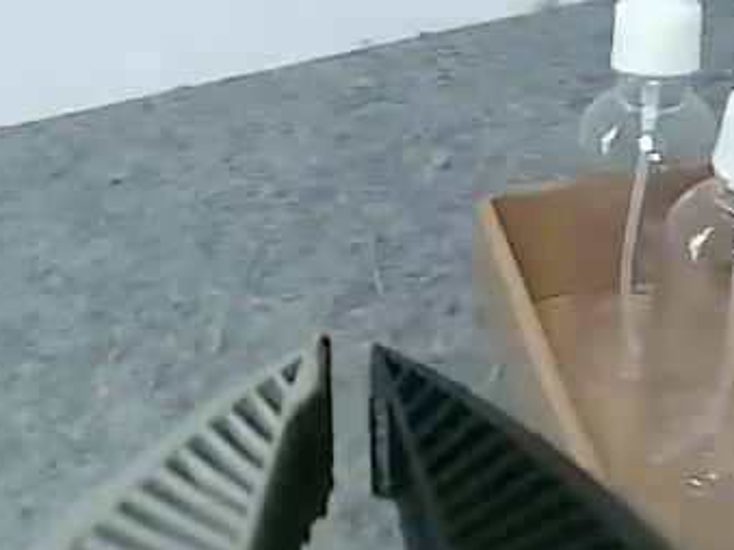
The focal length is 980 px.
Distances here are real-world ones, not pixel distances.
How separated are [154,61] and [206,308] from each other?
16.3cm

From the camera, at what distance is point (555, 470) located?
10.3 centimetres

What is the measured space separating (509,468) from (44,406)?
24.2 cm

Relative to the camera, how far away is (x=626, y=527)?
3.67 inches

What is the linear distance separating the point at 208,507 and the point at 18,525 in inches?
8.15

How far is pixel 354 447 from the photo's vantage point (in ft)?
0.911

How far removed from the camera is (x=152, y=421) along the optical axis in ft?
0.995

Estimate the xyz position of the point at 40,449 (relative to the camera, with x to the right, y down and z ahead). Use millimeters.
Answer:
(-96, 51, 303)

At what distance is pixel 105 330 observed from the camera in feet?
1.112

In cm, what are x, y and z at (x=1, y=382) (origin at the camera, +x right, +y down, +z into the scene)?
(-11.7, 3.4, 32.7)

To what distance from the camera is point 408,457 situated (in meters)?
0.110

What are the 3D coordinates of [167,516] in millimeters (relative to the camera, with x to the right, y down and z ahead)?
(-19, 23, 98)

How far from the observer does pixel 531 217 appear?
12.82 inches

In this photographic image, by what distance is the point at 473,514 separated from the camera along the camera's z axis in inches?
3.87

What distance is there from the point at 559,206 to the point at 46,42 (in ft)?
0.815

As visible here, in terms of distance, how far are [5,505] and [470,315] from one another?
0.487 ft

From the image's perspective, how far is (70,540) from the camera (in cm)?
9.5

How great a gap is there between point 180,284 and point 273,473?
0.833 ft
